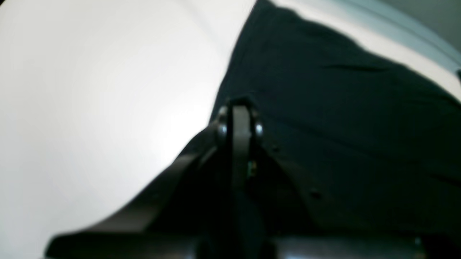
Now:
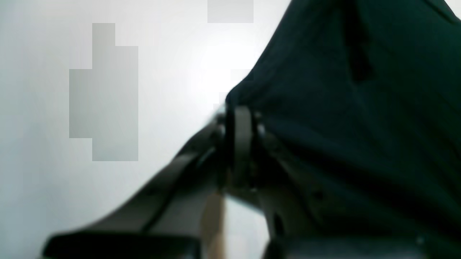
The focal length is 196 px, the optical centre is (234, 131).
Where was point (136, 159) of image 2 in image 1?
out of view
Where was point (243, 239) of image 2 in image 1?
out of view
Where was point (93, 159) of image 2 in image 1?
out of view
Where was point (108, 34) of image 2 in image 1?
out of view
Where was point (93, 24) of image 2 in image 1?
out of view
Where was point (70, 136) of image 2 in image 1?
out of view
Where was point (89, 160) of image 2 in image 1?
out of view
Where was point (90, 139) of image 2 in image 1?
out of view
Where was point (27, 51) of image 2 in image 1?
out of view
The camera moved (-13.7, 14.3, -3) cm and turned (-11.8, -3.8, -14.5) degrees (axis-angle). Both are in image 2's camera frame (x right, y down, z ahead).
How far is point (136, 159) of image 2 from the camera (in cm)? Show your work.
Match in image 1: out of view, so can't triangulate
Depth by eye ≈ 13.6 cm
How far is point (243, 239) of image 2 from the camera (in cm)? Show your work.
Match in image 1: out of view, so can't triangulate
Depth by eye ≈ 14.1 cm
